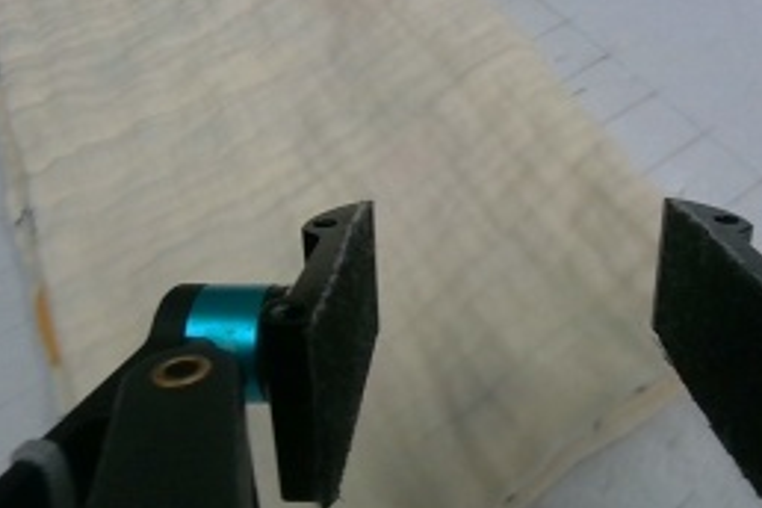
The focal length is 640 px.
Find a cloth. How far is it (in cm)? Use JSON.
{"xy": [261, 66], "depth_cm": 20.6}
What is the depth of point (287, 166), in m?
0.181
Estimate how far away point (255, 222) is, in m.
0.172
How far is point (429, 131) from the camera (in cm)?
18.3
